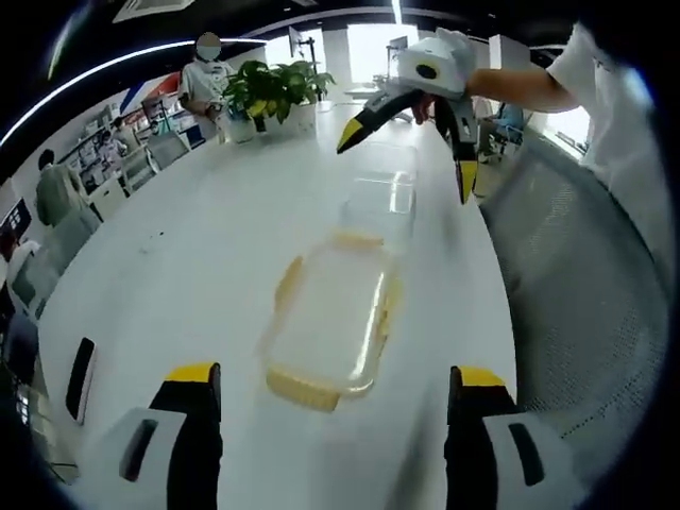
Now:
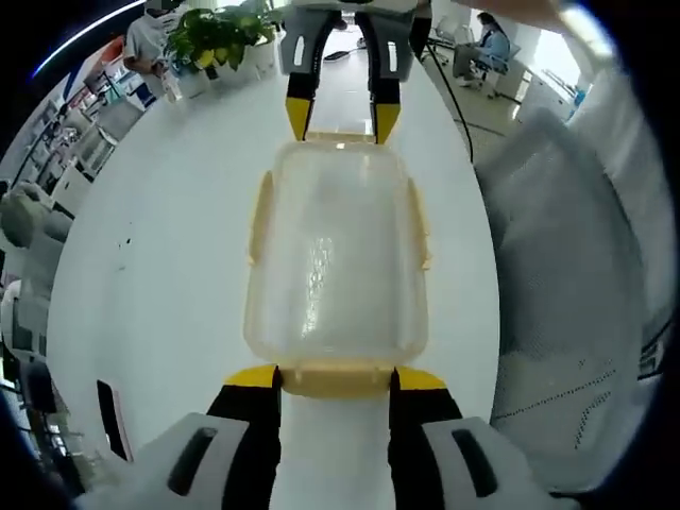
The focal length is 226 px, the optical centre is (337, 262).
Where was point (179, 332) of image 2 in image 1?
[186, 310]
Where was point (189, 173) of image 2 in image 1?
[230, 197]
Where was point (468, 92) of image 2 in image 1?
[488, 168]
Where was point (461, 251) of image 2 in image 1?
[467, 265]
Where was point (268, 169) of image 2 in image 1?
[299, 199]
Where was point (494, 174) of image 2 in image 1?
[496, 207]
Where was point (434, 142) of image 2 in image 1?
[442, 188]
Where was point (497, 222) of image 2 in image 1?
[502, 247]
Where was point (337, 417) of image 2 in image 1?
[329, 412]
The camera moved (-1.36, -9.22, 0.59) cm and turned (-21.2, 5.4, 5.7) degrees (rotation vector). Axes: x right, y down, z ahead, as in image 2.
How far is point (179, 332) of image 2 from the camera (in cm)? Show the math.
Same point in image 1: (186, 310)
Lens distortion: too large to triangulate
Estimated depth ~ 22.2 cm
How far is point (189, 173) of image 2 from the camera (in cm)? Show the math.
Same point in image 1: (230, 197)
Lens distortion: too large to triangulate
Estimated depth ~ 32.4 cm
